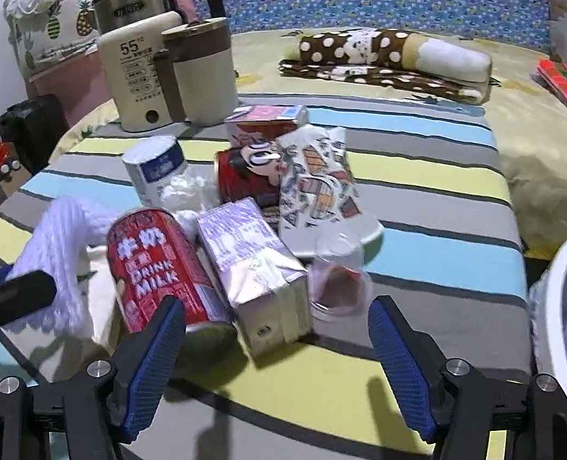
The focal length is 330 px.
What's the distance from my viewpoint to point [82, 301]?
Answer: 14.8 cm
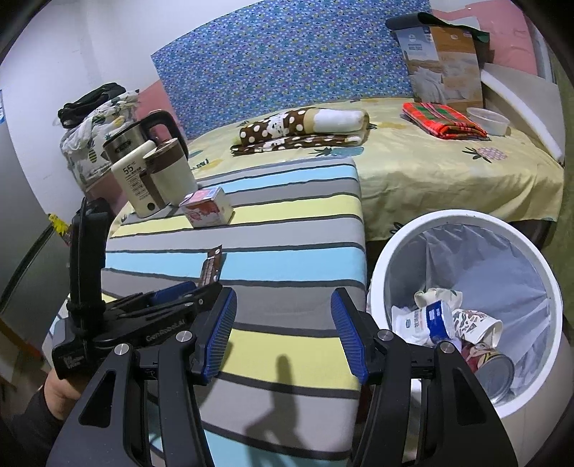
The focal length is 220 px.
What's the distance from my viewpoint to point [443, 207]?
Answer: 44.5 cm
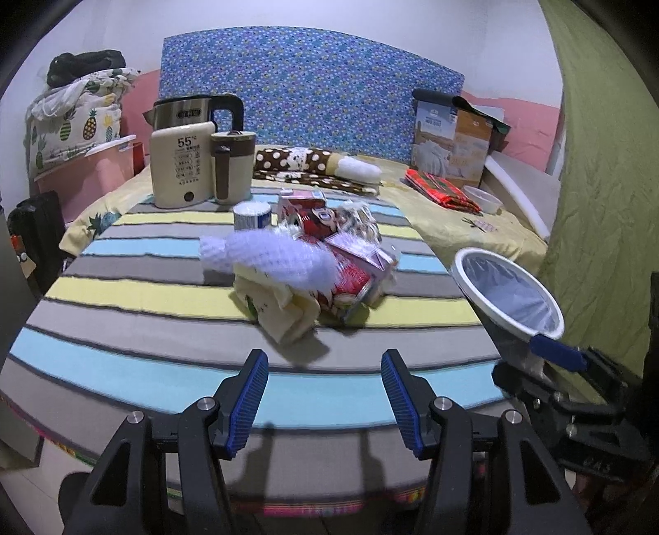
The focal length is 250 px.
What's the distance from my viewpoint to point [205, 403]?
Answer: 7.2 cm
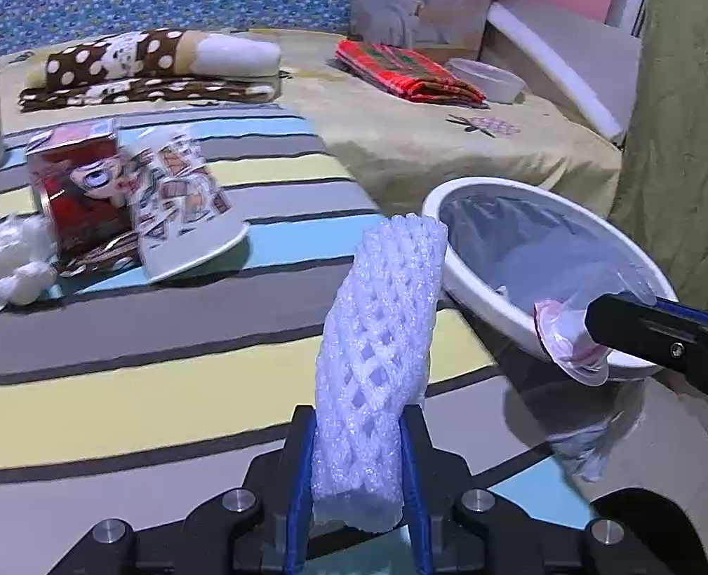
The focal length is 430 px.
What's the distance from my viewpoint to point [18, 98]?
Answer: 60.6 cm
